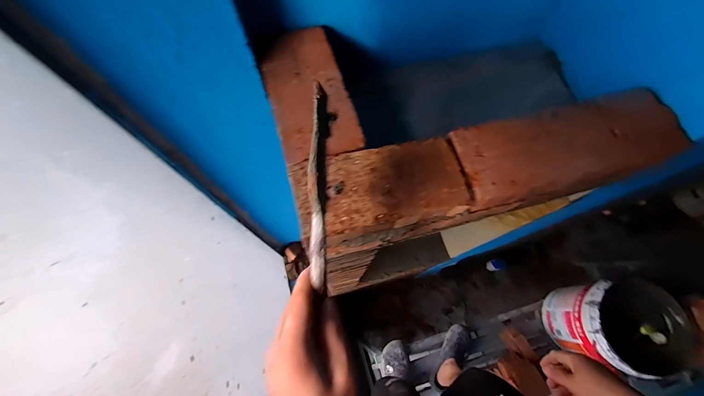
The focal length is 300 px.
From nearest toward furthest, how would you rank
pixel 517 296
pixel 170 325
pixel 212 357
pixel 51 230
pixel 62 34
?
pixel 51 230 → pixel 62 34 → pixel 170 325 → pixel 212 357 → pixel 517 296

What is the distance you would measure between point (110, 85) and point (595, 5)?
74.4 centimetres

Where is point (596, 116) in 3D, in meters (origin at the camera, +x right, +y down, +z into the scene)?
(0.344, -0.114, 0.429)

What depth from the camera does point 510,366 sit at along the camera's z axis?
1.16 m

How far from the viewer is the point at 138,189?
16.45 inches

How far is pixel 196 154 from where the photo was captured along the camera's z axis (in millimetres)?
604

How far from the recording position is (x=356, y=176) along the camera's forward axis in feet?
1.25

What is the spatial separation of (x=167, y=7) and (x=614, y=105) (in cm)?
59.0

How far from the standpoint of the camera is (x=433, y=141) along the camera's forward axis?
407 mm

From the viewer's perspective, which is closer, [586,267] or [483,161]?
[483,161]

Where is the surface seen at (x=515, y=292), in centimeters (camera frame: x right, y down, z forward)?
(115.0, 66.4, 215.0)

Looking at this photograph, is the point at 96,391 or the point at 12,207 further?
the point at 96,391

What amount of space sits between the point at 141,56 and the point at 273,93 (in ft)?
0.52

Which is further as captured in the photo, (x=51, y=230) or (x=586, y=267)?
(x=586, y=267)

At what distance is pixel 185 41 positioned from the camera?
376 mm

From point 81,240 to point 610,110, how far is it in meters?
0.67

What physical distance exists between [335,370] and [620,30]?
657 mm

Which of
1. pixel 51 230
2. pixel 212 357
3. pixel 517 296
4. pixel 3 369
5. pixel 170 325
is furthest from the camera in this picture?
pixel 517 296

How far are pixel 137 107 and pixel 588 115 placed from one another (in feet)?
2.12

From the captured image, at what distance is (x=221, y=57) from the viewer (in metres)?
0.41

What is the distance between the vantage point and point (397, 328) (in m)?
2.05

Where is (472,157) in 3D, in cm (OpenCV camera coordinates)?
(16.0, -5.3, 40.3)

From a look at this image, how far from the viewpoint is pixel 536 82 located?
581mm
